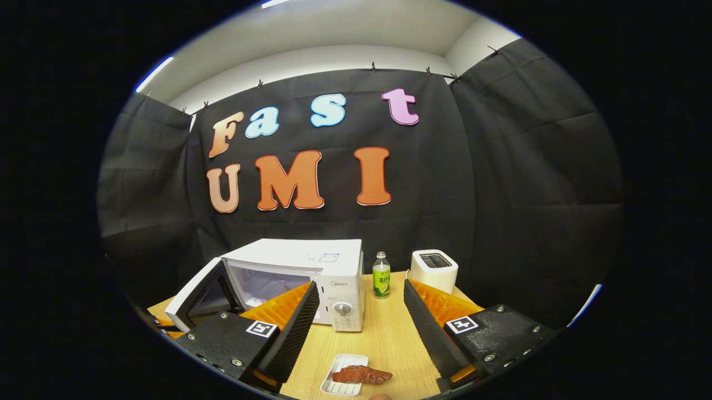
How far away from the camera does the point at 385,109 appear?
79.6 cm

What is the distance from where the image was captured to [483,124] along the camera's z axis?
68.6 centimetres

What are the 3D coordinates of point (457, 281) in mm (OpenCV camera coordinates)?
(571, 501, 808)

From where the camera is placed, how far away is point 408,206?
0.81 metres

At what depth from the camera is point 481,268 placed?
0.72 m

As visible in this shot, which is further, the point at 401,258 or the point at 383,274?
the point at 401,258

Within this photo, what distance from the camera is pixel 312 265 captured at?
15.37 inches

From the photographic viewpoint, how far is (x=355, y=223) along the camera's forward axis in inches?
31.97

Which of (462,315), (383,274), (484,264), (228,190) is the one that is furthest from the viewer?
(228,190)

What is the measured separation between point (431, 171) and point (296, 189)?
2.170 ft

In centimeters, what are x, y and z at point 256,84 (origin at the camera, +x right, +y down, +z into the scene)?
(-70.0, -94.2, 80.8)

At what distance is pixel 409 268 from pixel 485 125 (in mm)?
954

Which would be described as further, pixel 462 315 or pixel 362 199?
pixel 362 199

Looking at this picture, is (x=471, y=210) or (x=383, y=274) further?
(x=471, y=210)

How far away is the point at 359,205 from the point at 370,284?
0.40 metres

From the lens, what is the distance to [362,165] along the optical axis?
0.80m

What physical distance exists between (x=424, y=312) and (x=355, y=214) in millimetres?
723

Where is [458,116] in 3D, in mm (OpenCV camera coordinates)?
(585, -580, 793)

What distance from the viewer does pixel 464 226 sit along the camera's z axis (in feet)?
2.63

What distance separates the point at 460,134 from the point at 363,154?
1.869ft

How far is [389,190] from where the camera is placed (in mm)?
806

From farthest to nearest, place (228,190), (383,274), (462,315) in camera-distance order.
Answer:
(228,190) > (383,274) > (462,315)

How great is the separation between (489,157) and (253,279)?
4.048ft
